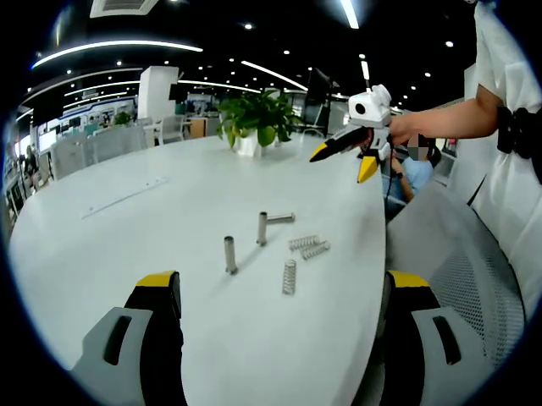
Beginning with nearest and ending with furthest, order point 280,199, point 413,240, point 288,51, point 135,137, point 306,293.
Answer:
point 306,293 → point 413,240 → point 280,199 → point 135,137 → point 288,51

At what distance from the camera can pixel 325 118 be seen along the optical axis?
1857mm

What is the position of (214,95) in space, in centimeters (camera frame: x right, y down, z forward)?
(-233.7, -374.9, 547.0)

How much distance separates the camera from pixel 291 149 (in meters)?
1.036

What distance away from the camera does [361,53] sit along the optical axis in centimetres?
280.8

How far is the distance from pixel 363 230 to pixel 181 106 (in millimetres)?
4173

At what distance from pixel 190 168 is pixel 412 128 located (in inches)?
25.59

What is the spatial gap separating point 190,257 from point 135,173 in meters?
0.488

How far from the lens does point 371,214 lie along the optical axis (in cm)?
42.0

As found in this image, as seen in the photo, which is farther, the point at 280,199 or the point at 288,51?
the point at 288,51

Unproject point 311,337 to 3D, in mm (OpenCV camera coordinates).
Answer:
(35, 152, 150)

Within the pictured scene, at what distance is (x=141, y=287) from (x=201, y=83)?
279.73 inches

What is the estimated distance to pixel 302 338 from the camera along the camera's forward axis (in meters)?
0.148

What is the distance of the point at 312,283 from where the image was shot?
22.2 cm

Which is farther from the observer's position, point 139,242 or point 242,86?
point 242,86

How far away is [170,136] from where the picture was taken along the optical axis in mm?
2547

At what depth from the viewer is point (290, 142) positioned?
1280 mm
